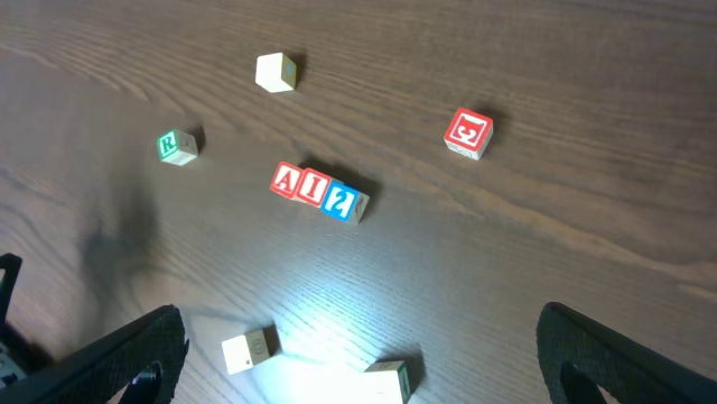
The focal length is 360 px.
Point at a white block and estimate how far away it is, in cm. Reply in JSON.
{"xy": [244, 348], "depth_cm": 34.7}
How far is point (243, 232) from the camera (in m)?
0.398
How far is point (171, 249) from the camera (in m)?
0.434
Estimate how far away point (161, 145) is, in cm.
41.9
